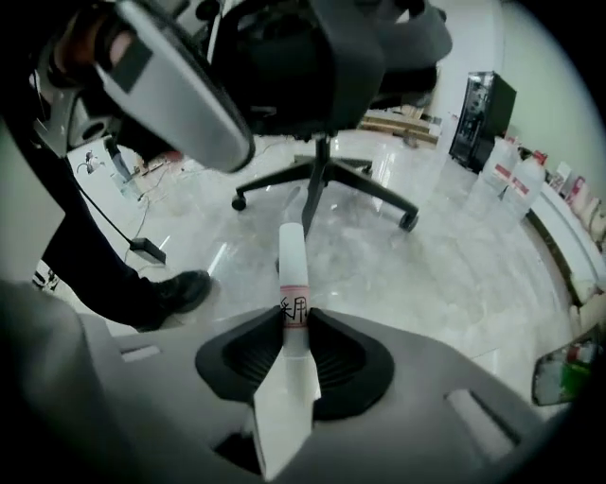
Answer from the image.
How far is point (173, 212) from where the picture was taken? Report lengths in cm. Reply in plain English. 66.9 cm, roughly.
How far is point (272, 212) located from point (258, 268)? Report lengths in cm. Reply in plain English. 25.2 cm
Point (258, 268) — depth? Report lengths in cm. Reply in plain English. About 40.4 cm from the camera.
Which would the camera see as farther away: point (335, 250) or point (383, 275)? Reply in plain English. Point (335, 250) is farther.
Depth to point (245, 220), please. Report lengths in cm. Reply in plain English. Maybe 54.6 cm.
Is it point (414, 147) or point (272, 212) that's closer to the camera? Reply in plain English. That would be point (272, 212).
